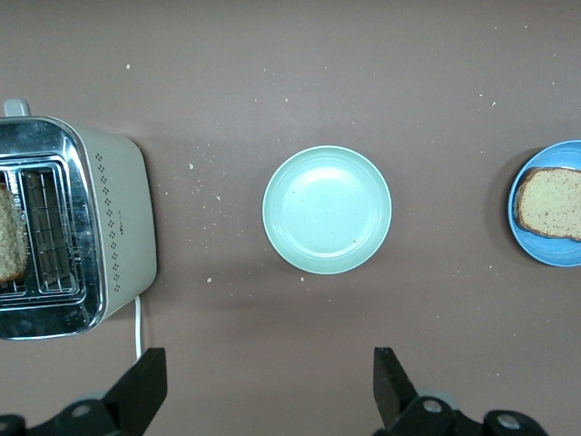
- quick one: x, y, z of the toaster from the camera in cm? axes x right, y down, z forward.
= (-23.3, -4.5, 37.4)
